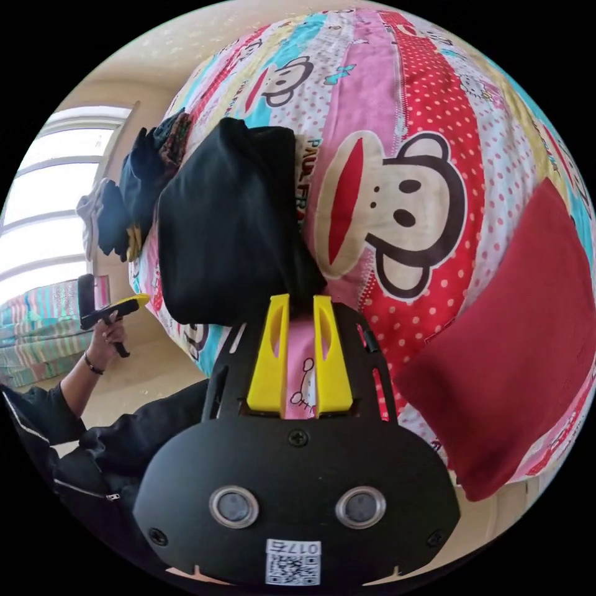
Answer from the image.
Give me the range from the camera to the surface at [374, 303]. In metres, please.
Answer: ~0.164 m
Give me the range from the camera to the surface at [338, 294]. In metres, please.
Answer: ~0.184 m
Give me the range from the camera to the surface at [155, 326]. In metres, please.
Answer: ~1.226 m
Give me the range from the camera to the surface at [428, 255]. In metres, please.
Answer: ~0.130 m
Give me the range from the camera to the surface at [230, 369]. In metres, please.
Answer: ~0.071 m
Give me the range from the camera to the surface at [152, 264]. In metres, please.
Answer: ~0.464 m
